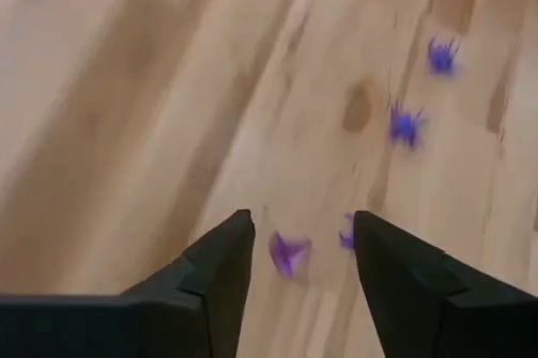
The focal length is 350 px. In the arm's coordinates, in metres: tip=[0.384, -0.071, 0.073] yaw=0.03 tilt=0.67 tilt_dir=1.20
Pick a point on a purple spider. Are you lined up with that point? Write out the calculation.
Purple spider: at (441, 53)
Going straight down, the gripper lands at: (250, 241)
Error right in the picture ~ 0.139 m
Error up in the picture ~ 0.137 m
Picture right, in the arm's axes = (cos(yaw), sin(yaw)) = (cos(0.03), sin(0.03)) = (1.000, 0.030)
Picture up, in the arm's axes = (-sin(yaw), cos(yaw)) = (-0.030, 1.000)
Move = error right * picture right + error up * picture up = 0.139 * (1.000, 0.030) + 0.137 * (-0.030, 1.000) = (0.135, 0.141) m
New position = tip + move = (0.384, -0.071) + (0.135, 0.141) = (0.519, 0.070) m
Distance to move = sqrt(0.135**2 + 0.141**2) = 0.195 m
Lined up (within 0.02 m)? 0.195 >= 0.02, so no
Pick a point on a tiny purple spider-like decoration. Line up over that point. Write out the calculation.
Tiny purple spider-like decoration: at (289, 251)
Going straight down, the gripper lands at: (250, 241)
Error right in the picture ~ 0.021 m
Error up in the picture ~ -0.006 m
Picture right, in the arm's axes = (cos(yaw), sin(yaw)) = (cos(0.03), sin(0.03)) = (1.000, 0.030)
Picture up, in the arm's axes = (-sin(yaw), cos(yaw)) = (-0.030, 1.000)
Move = error right * picture right + error up * picture up = 0.021 * (1.000, 0.030) + (-0.006) * (-0.030, 1.000) = (0.021, -0.005) m
New position = tip + move = (0.384, -0.071) + (0.021, -0.005) = (0.405, -0.076) m
Distance to move = sqrt(0.021**2 + (-0.005)**2) = 0.022 m
Lined up already (within 0.02 m)? 0.022 >= 0.02, so no
